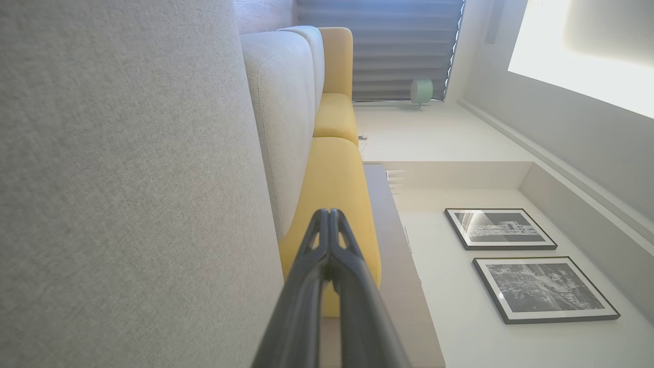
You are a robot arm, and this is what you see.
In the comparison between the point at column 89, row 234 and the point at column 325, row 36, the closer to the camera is the point at column 89, row 234.
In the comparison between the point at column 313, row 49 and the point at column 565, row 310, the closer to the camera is the point at column 565, row 310.
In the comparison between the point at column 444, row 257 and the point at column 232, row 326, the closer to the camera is the point at column 232, row 326.
